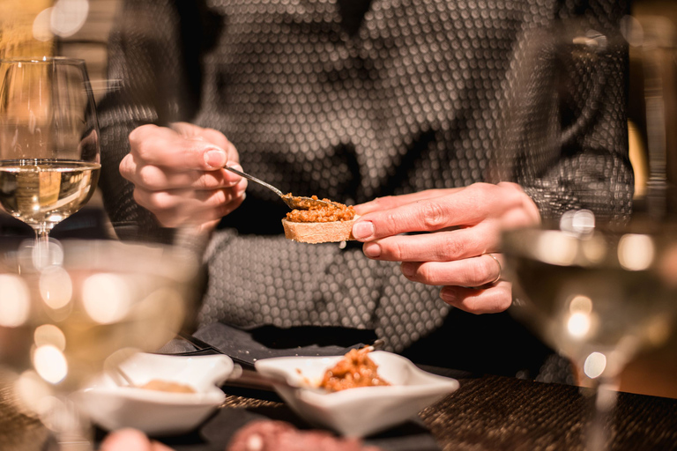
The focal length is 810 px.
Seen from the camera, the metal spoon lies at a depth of 631 mm.
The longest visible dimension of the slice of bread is 49 mm.
